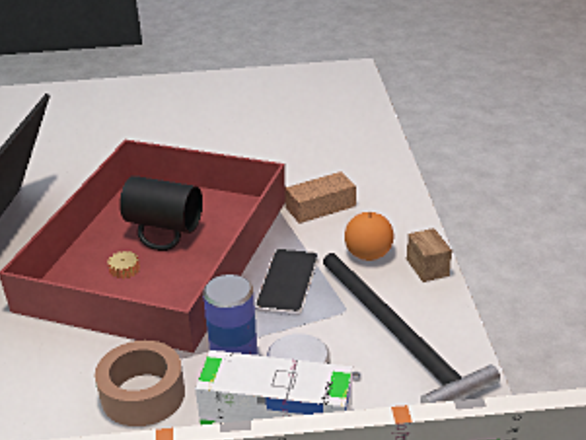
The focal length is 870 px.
[request] Which one is closer to the lens, the spot at (390, 230) or the spot at (240, 365), in this image?
[reply] The spot at (240, 365).
[request] So how far away from us is the can @ (230, 314) in this picture (centimetres)? Round it.
[reply] 111 cm.
[request] How far is the block @ (429, 256) from where the picture was taken (centimetres)? Round it.
[reply] 129 cm.
[request] Taking the spot at (293, 386) as the reference, how far behind it is the spot at (191, 92) in depth (centimetres)? Round it.
[reply] 82 cm.
[request] How far is the spot at (324, 374) from me, looking through this camera (centimetres)? Round it.
[reply] 105 cm.
[request] What's the distance from my viewpoint to the spot at (106, 380) (centimetres)? Round it.
[reply] 110 cm.
